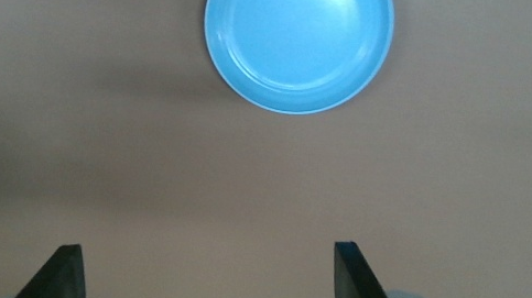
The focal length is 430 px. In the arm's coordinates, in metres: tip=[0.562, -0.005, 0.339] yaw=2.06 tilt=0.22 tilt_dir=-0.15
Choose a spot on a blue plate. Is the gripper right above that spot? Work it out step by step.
Blue plate: pixel (300, 18)
Spot straight below the gripper: (264, 61)
Offset right in the picture ≈ 0.039 m
Offset up in the picture ≈ 0.048 m
Picture right, in the arm's axes = (cos(yaw), sin(yaw)) = (cos(2.06), sin(2.06)) = (-0.470, 0.883)
Picture up, in the arm's axes = (-sin(yaw), cos(yaw)) = (-0.883, -0.470)
Move = offset right * picture right + offset up * picture up = 0.039 * (-0.470, 0.883) + 0.048 * (-0.883, -0.470) = (-0.061, 0.012) m
Target = tip + move = (0.562, -0.005) + (-0.061, 0.012) = (0.501, 0.007) m
Length of the move = sqrt((-0.061)^2 + 0.012^2) = 0.062 m
Lined up (within 0.02 m)? 0.062 >= 0.02, so no
